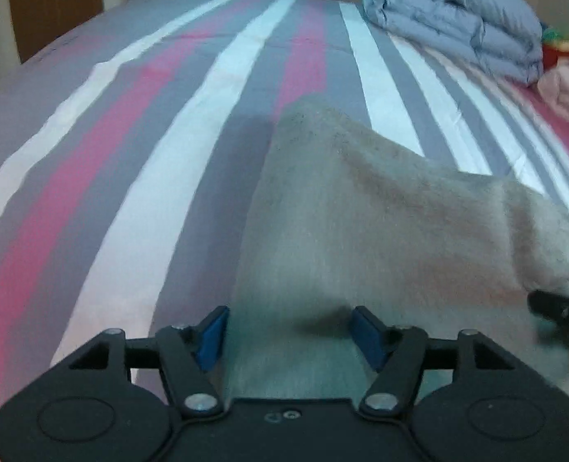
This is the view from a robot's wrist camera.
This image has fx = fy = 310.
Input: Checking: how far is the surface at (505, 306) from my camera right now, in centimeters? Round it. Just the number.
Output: 17
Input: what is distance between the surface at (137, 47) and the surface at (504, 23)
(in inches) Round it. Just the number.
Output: 36
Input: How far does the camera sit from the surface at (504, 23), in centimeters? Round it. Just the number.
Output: 55
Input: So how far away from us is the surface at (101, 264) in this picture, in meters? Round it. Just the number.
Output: 0.17
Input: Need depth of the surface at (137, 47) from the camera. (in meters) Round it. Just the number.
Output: 0.42
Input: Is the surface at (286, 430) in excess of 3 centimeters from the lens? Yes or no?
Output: yes
